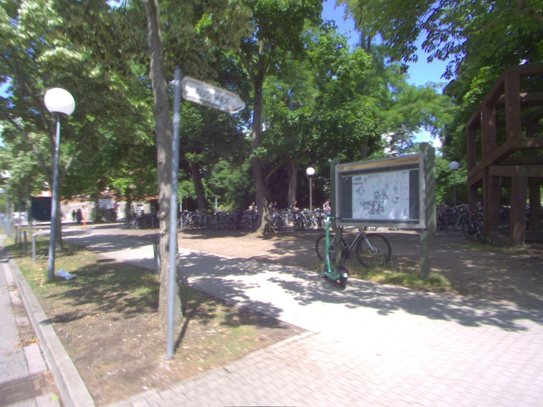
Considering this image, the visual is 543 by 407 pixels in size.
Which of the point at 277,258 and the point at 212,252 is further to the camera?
the point at 212,252

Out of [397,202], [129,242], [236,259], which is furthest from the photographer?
[129,242]

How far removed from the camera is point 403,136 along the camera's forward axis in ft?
107

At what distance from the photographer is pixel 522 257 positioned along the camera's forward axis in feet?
26.2

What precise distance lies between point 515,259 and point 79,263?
10659mm

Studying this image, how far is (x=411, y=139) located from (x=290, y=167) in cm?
1220

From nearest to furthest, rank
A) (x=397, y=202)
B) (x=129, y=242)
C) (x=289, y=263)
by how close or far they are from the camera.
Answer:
(x=397, y=202)
(x=289, y=263)
(x=129, y=242)

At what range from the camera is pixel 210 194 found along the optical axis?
47.3 m

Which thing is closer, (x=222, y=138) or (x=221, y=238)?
(x=222, y=138)

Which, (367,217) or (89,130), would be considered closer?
(367,217)

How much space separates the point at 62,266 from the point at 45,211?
33.0 meters

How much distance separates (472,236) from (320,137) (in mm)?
6642

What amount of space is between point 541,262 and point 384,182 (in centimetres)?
331

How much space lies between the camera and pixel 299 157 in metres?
14.0

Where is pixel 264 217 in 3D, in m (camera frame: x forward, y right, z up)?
(14.34, -0.30, -0.58)

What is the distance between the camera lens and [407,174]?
600 centimetres

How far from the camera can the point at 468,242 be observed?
11431mm

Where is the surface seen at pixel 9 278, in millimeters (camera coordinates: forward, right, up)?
(7584, -6165, -1704)

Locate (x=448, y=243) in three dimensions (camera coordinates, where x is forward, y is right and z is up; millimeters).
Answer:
(11243, 5854, -1284)

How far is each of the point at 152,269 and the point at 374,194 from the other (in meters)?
5.14

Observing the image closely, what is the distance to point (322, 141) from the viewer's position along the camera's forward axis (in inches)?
495

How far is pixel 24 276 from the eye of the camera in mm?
7100

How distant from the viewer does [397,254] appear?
904cm
